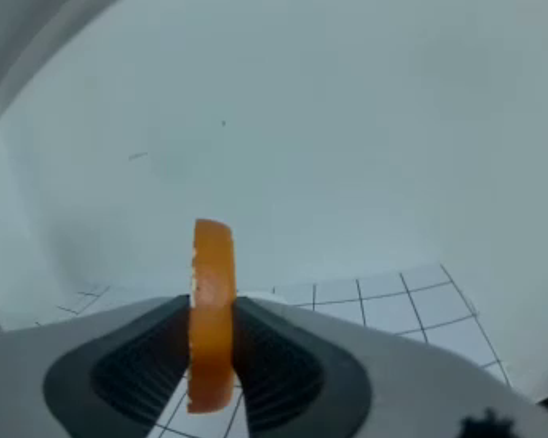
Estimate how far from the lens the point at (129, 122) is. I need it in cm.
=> 34.0 centimeters
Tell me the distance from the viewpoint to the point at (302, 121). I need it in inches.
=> 12.3 inches
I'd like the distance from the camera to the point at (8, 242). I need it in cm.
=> 44.3 centimeters
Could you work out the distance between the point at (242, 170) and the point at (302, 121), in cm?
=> 11.3 centimeters
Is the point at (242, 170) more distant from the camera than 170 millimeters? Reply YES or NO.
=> YES
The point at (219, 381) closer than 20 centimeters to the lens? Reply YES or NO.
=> YES
